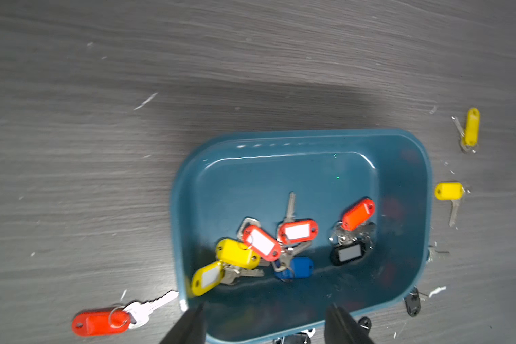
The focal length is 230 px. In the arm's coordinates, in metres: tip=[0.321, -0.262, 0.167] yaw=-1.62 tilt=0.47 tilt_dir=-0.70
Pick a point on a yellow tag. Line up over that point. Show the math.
Yellow tag: at (233, 252)
Where the gripper would land: (216, 233)
Error right in the picture ≈ 0.016 m
Error up in the picture ≈ -0.017 m
Picture right, in the arm's axes = (cos(yaw), sin(yaw)) = (cos(-1.62), sin(-1.62)) = (-0.049, -0.999)
Picture up, in the arm's axes = (-sin(yaw), cos(yaw)) = (0.999, -0.049)
Move = error right × picture right + error up × picture up = 0.016 × (-0.049, -0.999) + (-0.017) × (0.999, -0.049) = (-0.018, -0.015) m
New position = tip + move = (0.321, -0.262) + (-0.018, -0.015) = (0.303, -0.277) m
Distance to move = √((-0.018)² + (-0.015)²) = 0.023 m
Lined up already (within 0.02 m)? 0.023 ≥ 0.02, so no
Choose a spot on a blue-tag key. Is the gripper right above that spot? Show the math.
Blue-tag key: at (301, 269)
Where the gripper would land: (216, 233)
Error right in the picture ≈ 0.093 m
Error up in the picture ≈ -0.045 m
Picture right, in the arm's axes = (cos(yaw), sin(yaw)) = (cos(-1.62), sin(-1.62)) = (-0.049, -0.999)
Picture up, in the arm's axes = (-sin(yaw), cos(yaw)) = (0.999, -0.049)
Move = error right × picture right + error up × picture up = 0.093 × (-0.049, -0.999) + (-0.045) × (0.999, -0.049) = (-0.050, -0.091) m
New position = tip + move = (0.321, -0.262) + (-0.050, -0.091) = (0.271, -0.353) m
Distance to move = √((-0.050)² + (-0.091)²) = 0.104 m
Lined up (within 0.02 m)? 0.104 ≥ 0.02, so no
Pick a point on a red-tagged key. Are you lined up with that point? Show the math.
Red-tagged key: at (258, 240)
Where the gripper would land: (216, 233)
Error right in the picture ≈ 0.042 m
Error up in the picture ≈ -0.009 m
Picture right, in the arm's axes = (cos(yaw), sin(yaw)) = (cos(-1.62), sin(-1.62)) = (-0.049, -0.999)
Picture up, in the arm's axes = (-sin(yaw), cos(yaw)) = (0.999, -0.049)
Move = error right × picture right + error up × picture up = 0.042 × (-0.049, -0.999) + (-0.009) × (0.999, -0.049) = (-0.011, -0.042) m
New position = tip + move = (0.321, -0.262) + (-0.011, -0.042) = (0.310, -0.304) m
Distance to move = √((-0.011)² + (-0.042)²) = 0.043 m
Lined up (within 0.02 m)? 0.043 ≥ 0.02, so no
